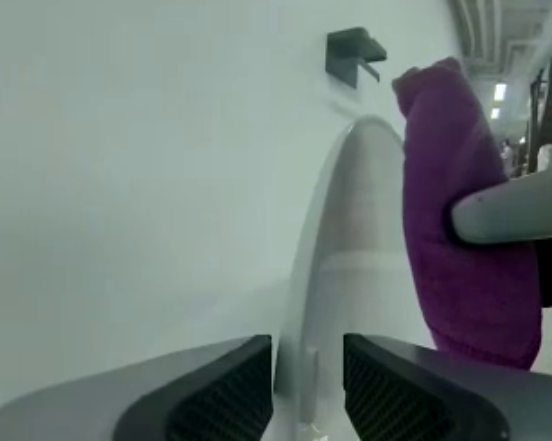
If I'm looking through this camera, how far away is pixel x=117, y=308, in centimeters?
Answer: 32.2 centimeters
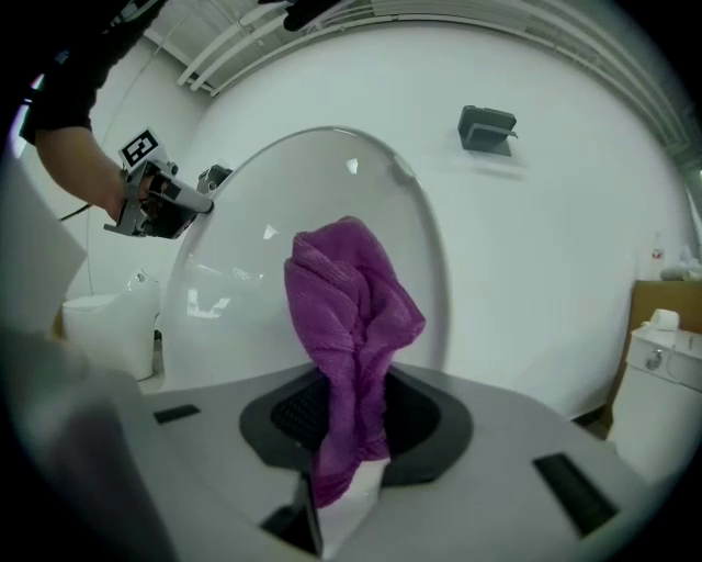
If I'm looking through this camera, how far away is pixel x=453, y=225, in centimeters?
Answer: 37.3 centimeters
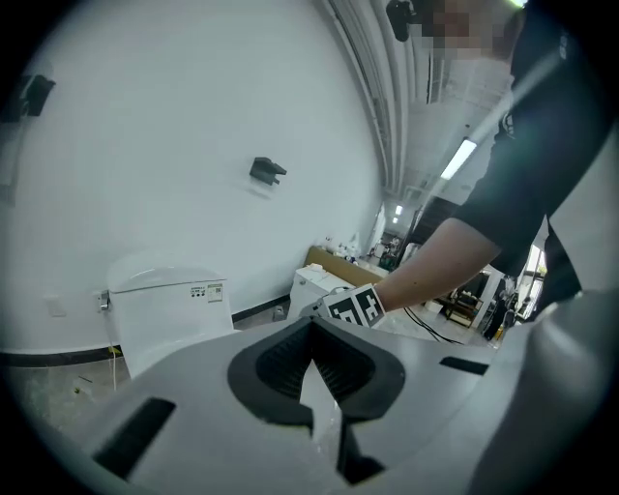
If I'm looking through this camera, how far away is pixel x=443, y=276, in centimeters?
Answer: 17.7 centimeters
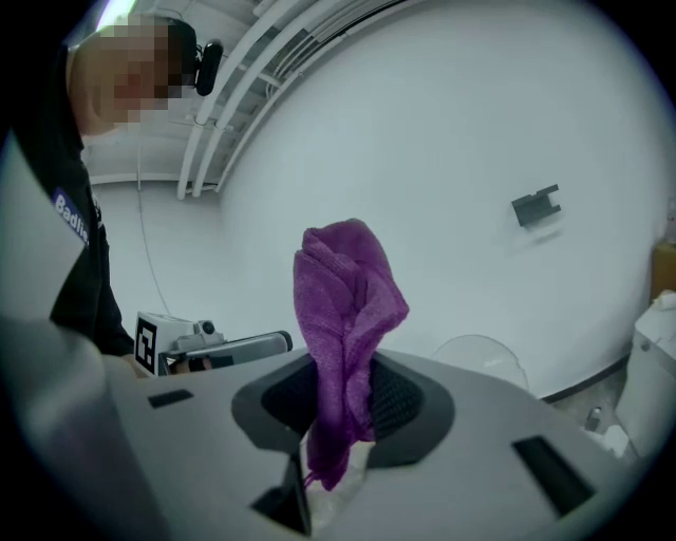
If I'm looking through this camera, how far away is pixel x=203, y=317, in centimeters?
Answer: 114.8 centimeters
